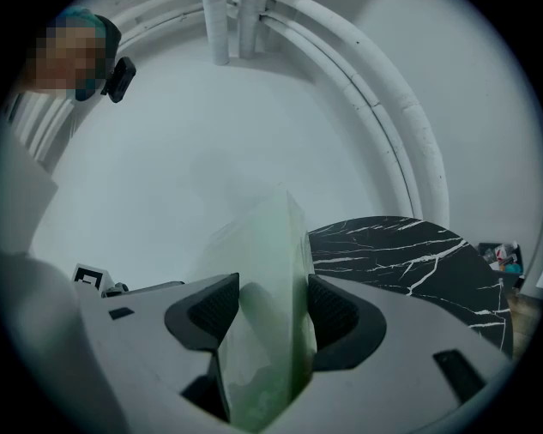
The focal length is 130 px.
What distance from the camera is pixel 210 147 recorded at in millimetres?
574

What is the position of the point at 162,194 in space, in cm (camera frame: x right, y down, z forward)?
(-56.2, -11.5, 54.7)

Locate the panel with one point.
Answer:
(273, 253)

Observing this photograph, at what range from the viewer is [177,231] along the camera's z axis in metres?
0.57

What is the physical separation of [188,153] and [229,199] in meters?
0.33

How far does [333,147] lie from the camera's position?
0.68 meters

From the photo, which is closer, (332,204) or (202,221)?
(202,221)

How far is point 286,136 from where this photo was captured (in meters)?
0.63

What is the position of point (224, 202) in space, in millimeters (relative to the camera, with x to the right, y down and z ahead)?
(-229, -68, 606)

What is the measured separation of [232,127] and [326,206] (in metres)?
0.67

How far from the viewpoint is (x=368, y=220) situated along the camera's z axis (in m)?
0.40

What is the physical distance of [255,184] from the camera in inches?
24.54

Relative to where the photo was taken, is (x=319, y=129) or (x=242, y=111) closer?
(x=242, y=111)

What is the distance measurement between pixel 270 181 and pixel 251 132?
0.932 feet

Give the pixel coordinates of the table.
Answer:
[401,245]

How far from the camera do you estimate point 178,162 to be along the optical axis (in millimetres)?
551

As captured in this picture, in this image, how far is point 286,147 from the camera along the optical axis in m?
0.64

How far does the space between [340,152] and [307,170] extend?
0.28m
